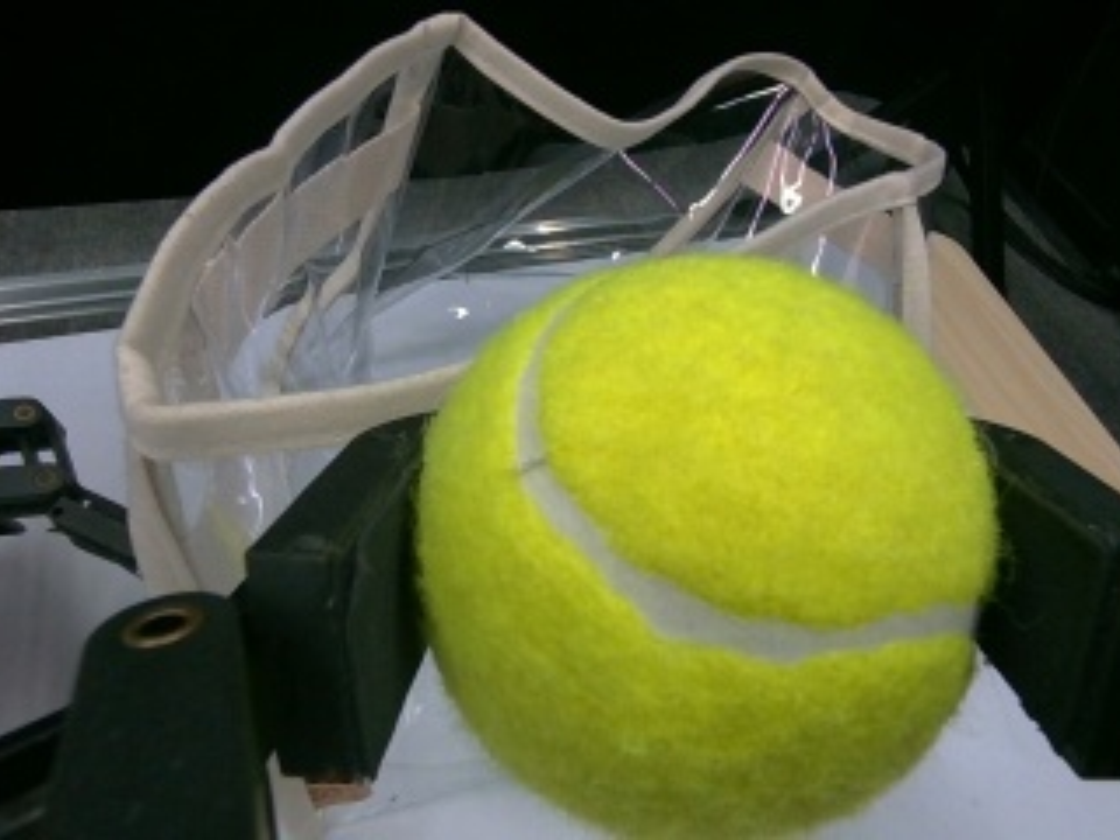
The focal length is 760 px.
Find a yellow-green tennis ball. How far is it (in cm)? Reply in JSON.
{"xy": [705, 547], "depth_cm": 6.6}
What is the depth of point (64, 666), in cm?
29.0
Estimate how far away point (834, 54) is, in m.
1.393
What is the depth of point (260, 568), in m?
0.066
